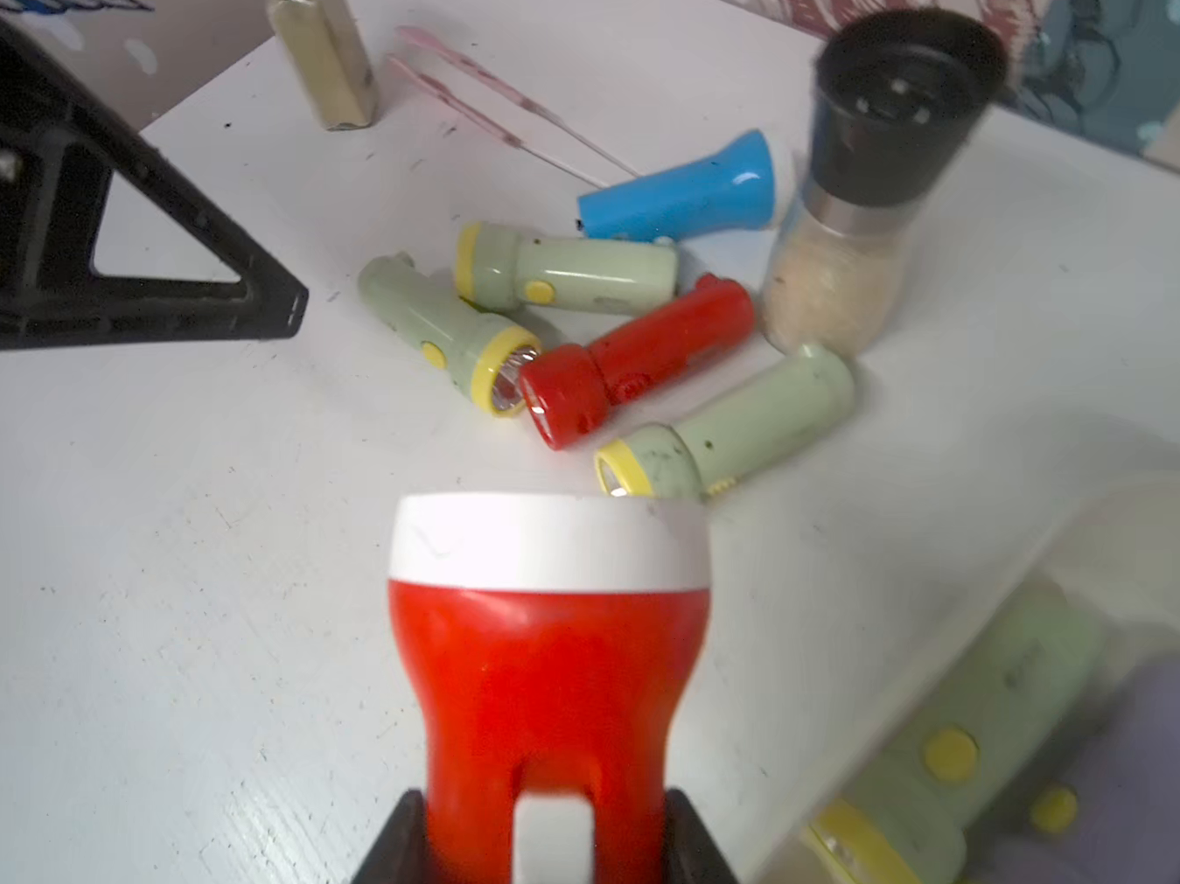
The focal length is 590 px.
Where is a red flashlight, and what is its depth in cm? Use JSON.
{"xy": [585, 379], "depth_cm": 28.2}
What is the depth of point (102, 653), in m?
0.31
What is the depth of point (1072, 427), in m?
0.28
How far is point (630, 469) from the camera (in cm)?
25.4
